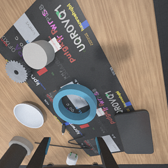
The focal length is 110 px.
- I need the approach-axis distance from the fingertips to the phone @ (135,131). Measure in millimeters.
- 114 mm.
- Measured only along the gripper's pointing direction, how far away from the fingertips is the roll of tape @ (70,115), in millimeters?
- 141 mm.
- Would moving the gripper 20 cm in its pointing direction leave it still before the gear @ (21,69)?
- No.
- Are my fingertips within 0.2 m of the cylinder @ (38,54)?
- Yes.
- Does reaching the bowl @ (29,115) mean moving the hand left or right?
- Left.
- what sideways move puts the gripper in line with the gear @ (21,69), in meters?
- Left 0.113 m.
